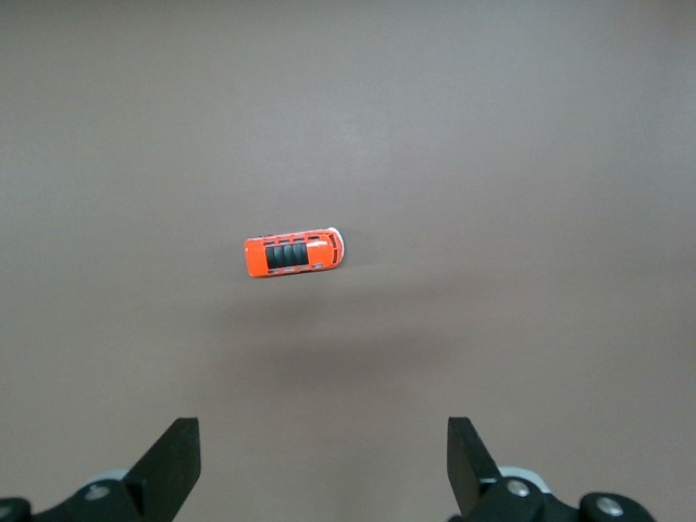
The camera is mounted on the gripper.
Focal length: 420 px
**Question:** Please report the distance between the lens and the bus at (294, 252). Answer in meters. Digits only.
**Answer:** 0.509

**Question:** Camera-to-spot at pixel (64, 45) range, in meters? Digits only.
**Answer:** 0.520

**Question:** distance from the bus at (294, 252) to the spot at pixel (359, 374), in meters? Digits only.
**Answer:** 0.202

**Question:** Can you tell how far the spot at pixel (548, 239) is from the camera, in meters? Digits only.
**Answer:** 0.562

**Question:** Please estimate how far the spot at pixel (165, 281) lies from the spot at pixel (548, 239). Answer in meters. Digits only.
**Answer:** 0.518

**Question:** What is the distance between the camera and the spot at pixel (454, 45), in meters? Digits only.
**Answer:** 0.523

